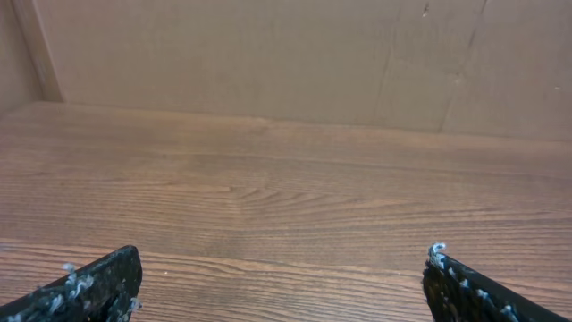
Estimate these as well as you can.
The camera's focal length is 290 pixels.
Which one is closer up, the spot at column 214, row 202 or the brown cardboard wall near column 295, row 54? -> the spot at column 214, row 202
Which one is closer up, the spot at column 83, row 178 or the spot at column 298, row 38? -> the spot at column 83, row 178
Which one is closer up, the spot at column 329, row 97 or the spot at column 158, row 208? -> the spot at column 158, row 208
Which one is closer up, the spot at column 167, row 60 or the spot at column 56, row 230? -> the spot at column 56, row 230
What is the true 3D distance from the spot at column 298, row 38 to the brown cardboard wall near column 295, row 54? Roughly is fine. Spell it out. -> twenty-eight millimetres
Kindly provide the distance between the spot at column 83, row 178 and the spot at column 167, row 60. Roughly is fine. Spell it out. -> two hundred eighty-eight millimetres
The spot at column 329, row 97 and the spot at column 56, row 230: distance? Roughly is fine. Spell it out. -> four hundred eighty-seven millimetres
